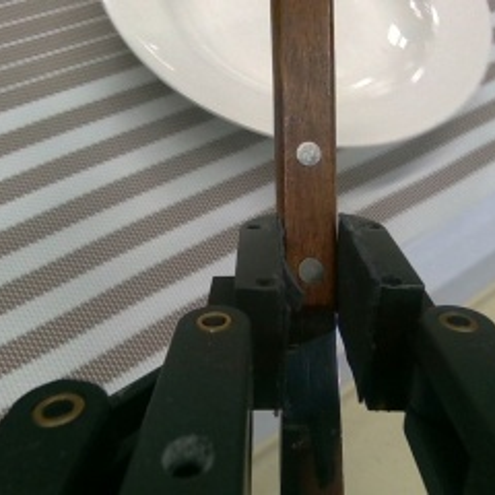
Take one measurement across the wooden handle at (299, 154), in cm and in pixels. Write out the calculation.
Physical size ≈ 1.3 cm
Edge pixels: (277, 155), (335, 153)
Size in the image = sqrt((335 - 277)^2 + (155 - 153)^2) = 58 px
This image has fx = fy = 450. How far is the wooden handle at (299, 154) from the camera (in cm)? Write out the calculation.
Depth = focal length * physical size / size in the image = 450 * 1.3 / 58 = 10.1 cm
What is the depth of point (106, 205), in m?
0.202
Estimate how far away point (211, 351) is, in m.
0.066
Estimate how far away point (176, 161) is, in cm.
21.7
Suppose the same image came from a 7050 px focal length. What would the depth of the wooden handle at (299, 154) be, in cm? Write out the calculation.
Depth = focal length * physical size / size in the image = 7050 * 1.3 / 58 = 158.0 cm
